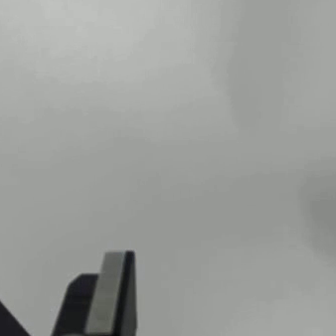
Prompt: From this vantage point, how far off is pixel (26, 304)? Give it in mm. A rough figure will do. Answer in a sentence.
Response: From the viewpoint of this photo, pixel (26, 304) is 236 millimetres away.

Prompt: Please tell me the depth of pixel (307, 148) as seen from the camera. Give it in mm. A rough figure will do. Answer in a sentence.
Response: Seen from the camera, pixel (307, 148) lies at a depth of 167 millimetres.

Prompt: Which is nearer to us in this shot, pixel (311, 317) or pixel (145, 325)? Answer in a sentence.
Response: In this photo, of pixel (311, 317) and pixel (145, 325), the one closer to the camera is pixel (311, 317).

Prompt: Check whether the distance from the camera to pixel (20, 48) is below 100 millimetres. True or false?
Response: False.

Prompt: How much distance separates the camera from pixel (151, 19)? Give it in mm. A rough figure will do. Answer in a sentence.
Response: The camera sees pixel (151, 19) at a depth of 175 millimetres.

